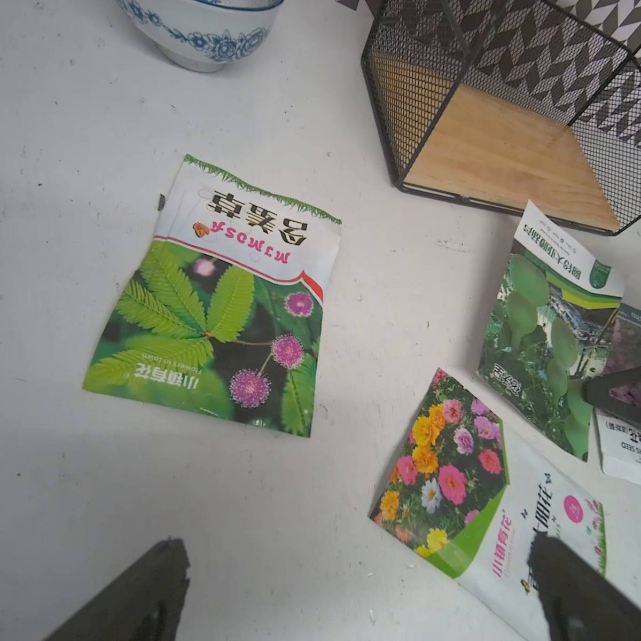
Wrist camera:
What is the current distance between the fingertips and the seed bag at (210, 337)? 12.5 cm
